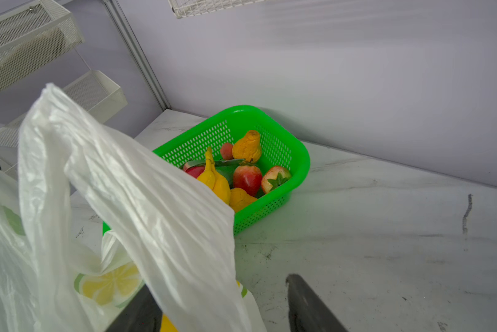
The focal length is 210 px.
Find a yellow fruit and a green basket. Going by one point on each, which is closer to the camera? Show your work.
Yellow fruit: at (247, 150), depth ~ 44.3 cm
Green basket: at (226, 127), depth ~ 50.2 cm
Depths: 44.3 < 50.2
Closer: yellow fruit
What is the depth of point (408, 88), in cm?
31.7
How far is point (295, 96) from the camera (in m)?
0.449
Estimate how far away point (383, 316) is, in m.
0.263
